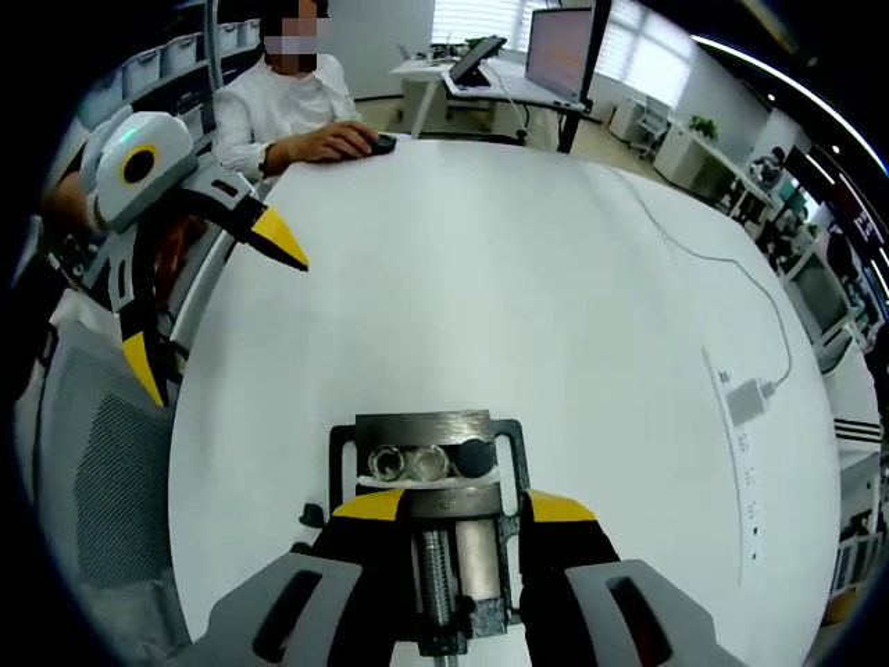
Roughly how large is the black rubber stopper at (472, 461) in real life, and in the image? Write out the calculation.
True span ≈ 1.8 cm
Endpoints: (472, 439), (472, 477)
Span in the image = 477 − 439 = 38 px
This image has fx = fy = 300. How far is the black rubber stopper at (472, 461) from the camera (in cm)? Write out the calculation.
Distance from the camera = focal length × true span / span in the image = 300 × 1.8 / 38 = 14.2 cm
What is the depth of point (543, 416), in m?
0.216
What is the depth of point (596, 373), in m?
0.237
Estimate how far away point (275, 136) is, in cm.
49.2
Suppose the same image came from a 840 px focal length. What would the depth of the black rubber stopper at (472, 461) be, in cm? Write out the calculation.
Distance from the camera = focal length × true span / span in the image = 840 × 1.8 / 38 = 39.8 cm
